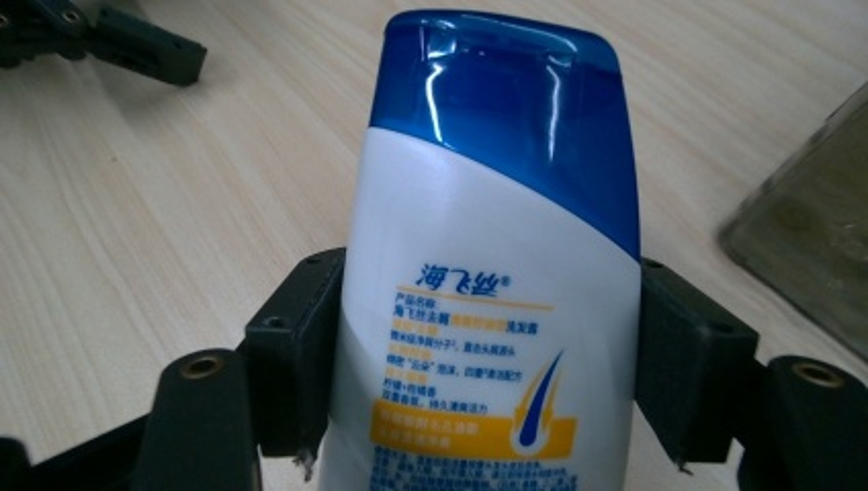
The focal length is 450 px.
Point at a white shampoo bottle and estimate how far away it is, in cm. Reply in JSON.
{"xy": [492, 307], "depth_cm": 7.0}
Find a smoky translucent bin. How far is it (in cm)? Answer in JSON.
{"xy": [817, 236], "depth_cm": 12.3}
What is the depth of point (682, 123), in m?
0.182
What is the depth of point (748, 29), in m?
0.199
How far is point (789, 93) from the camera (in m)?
0.183
